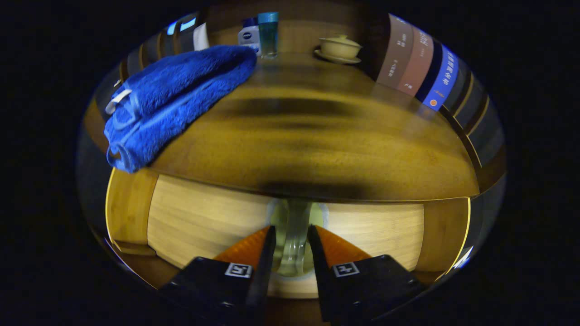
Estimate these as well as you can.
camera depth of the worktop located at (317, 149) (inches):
3.5
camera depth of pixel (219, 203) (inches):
7.3
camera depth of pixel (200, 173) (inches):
3.1
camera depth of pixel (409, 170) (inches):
3.3
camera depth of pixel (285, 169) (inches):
3.2
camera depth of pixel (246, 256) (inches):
3.0
